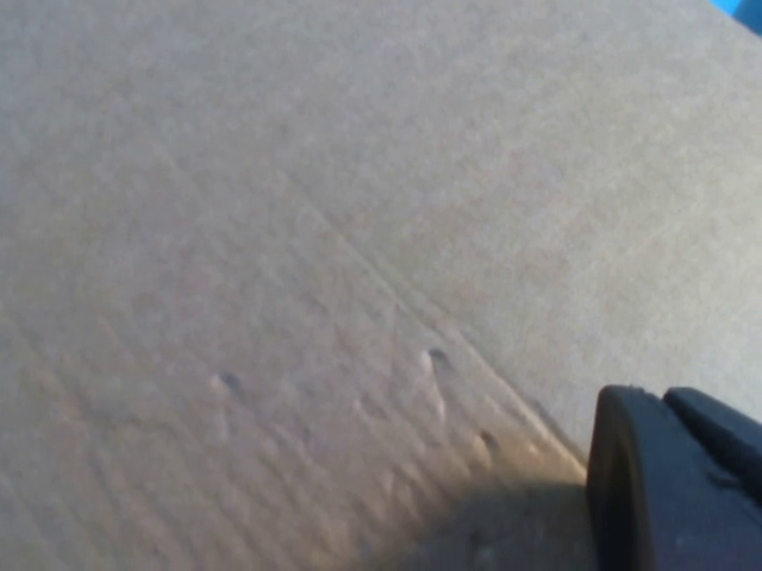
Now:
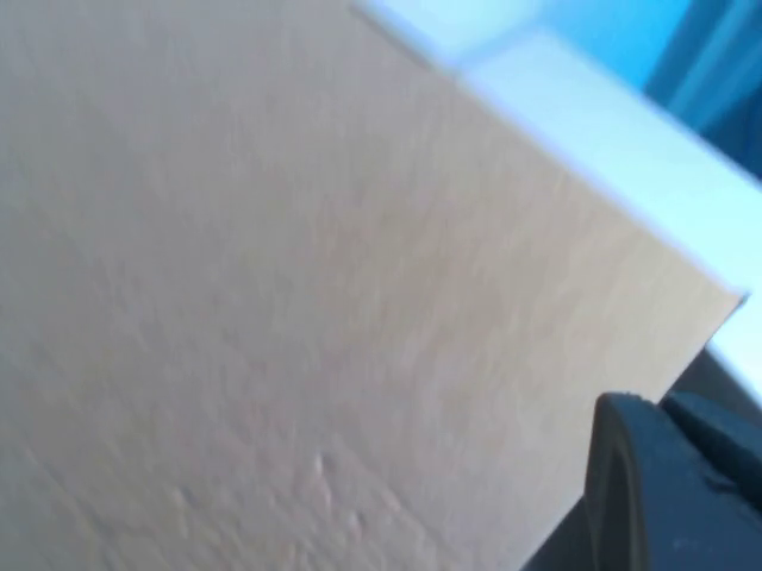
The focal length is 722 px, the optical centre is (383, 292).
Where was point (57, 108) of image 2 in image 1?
out of view
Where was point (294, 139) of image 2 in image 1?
out of view
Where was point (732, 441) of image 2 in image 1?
on the gripper
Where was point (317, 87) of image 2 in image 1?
out of view
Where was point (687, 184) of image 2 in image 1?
out of view
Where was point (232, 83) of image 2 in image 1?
out of view
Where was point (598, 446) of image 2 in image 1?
on the gripper
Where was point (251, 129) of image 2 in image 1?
out of view
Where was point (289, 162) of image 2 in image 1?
out of view
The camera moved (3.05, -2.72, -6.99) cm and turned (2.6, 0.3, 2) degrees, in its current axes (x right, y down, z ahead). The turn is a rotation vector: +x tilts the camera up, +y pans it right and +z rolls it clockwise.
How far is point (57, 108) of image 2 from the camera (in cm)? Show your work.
Same point in image 1: out of view, so can't triangulate
Estimated depth ≈ 28.4 cm
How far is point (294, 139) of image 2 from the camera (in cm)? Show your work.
Same point in image 1: out of view, so can't triangulate
Estimated depth ≈ 28.7 cm
